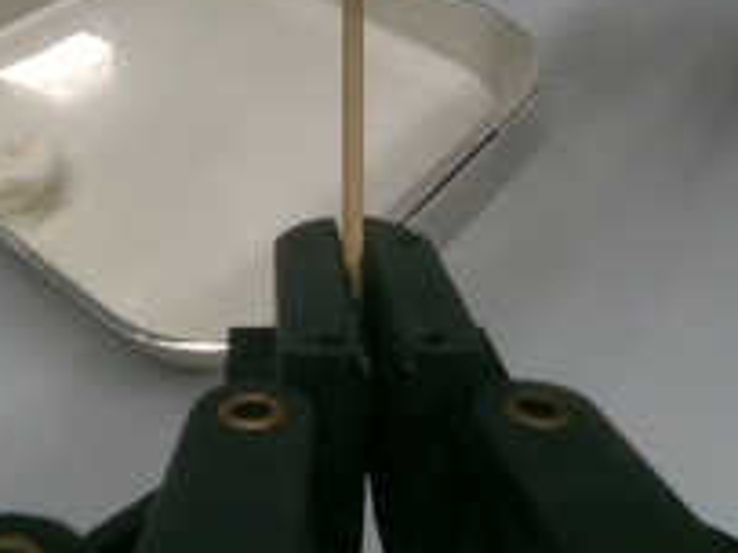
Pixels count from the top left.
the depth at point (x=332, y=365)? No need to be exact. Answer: 8 cm
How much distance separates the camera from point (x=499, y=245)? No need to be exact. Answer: 20 cm
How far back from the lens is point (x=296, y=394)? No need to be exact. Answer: 7 cm
